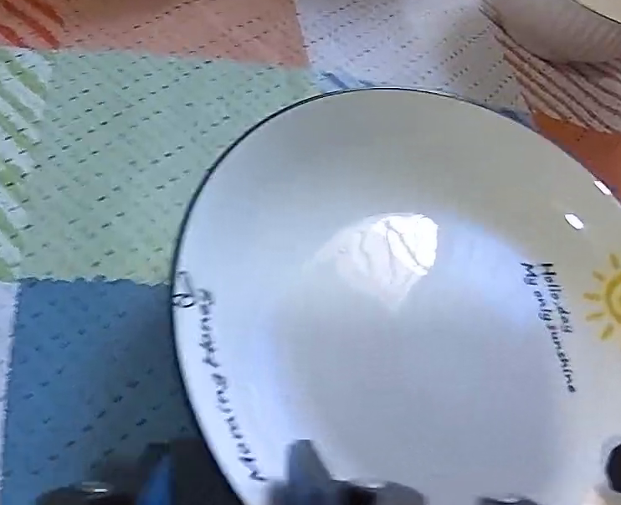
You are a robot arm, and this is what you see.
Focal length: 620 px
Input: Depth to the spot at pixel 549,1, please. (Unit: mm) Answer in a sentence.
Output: That's 306 mm.
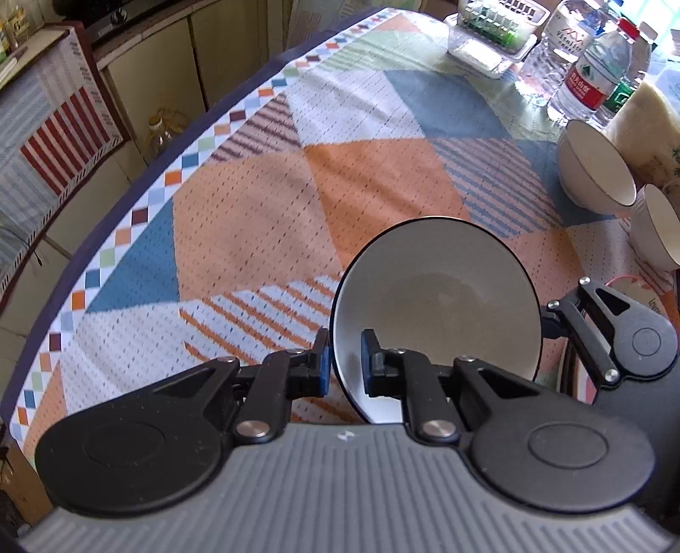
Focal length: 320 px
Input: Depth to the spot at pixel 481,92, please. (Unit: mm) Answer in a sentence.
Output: That's 351 mm.
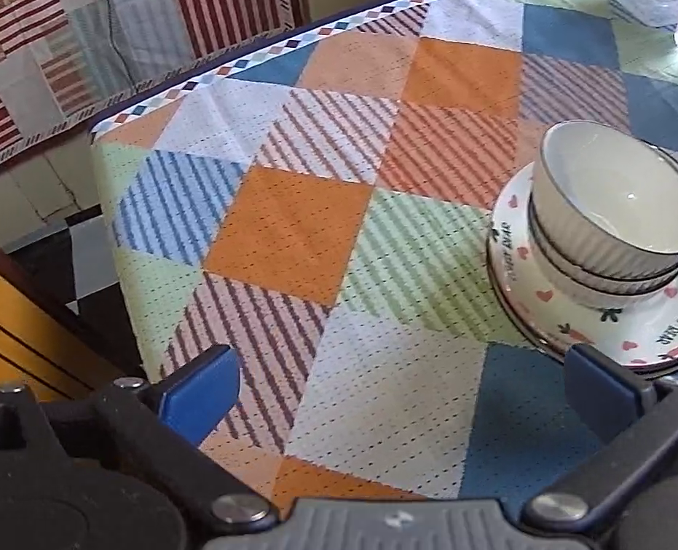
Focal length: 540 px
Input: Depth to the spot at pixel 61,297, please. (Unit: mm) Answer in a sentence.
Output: That's 1455 mm.
